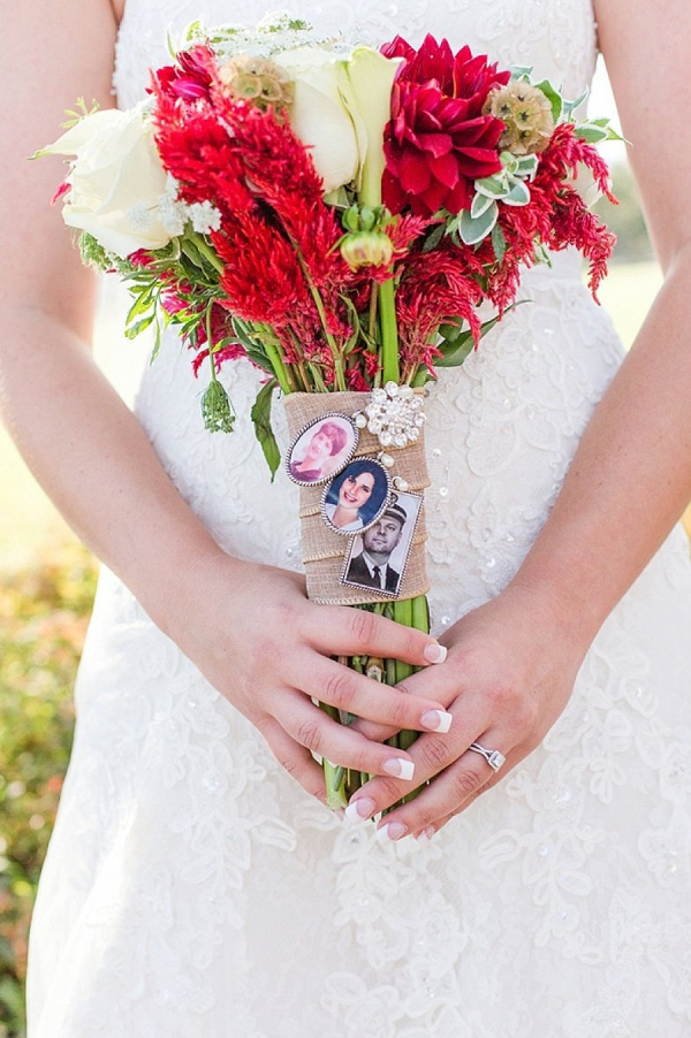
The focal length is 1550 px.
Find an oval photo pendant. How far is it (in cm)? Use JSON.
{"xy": [356, 496], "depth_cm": 76.0}
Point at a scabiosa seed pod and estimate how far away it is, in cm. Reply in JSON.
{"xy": [257, 82], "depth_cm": 69.1}
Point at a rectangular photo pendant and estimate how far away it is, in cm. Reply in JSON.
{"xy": [384, 548], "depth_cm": 76.5}
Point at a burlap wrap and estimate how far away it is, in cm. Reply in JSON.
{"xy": [332, 542], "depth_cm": 77.6}
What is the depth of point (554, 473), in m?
0.906
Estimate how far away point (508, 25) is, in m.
0.899
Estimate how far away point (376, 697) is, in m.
0.763
